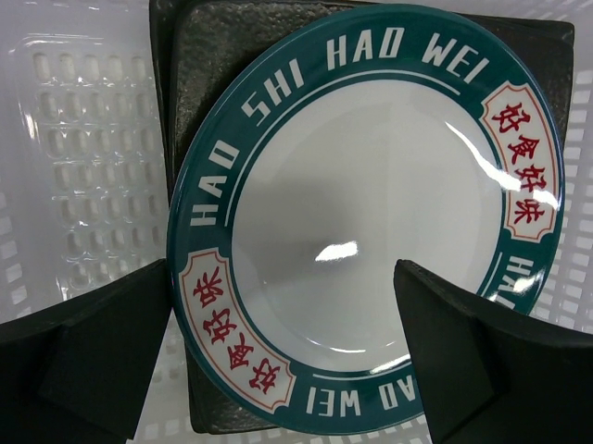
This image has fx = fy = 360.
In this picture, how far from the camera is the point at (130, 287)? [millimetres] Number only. 109
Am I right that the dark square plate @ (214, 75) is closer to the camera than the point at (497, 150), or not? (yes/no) Yes.
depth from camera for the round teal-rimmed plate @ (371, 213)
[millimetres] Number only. 169
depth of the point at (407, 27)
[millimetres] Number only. 132
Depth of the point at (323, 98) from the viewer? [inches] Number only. 5.7
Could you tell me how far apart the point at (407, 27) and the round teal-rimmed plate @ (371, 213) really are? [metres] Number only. 0.077
